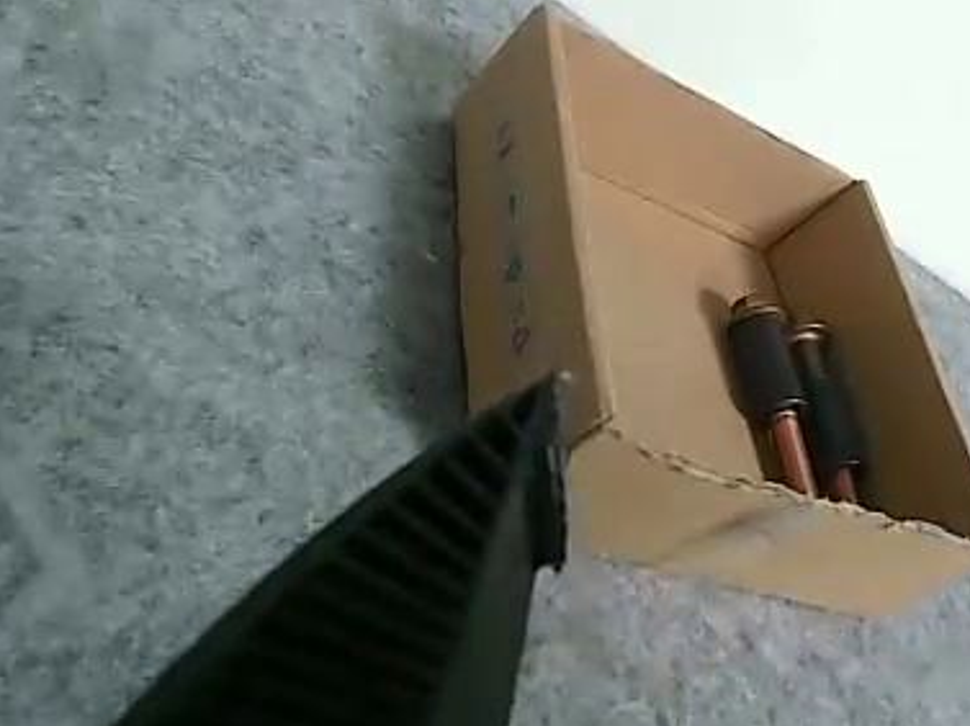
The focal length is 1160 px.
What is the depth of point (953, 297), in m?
0.543
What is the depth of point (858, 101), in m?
0.492
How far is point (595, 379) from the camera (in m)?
0.255
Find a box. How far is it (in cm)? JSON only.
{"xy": [623, 207], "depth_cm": 40.1}
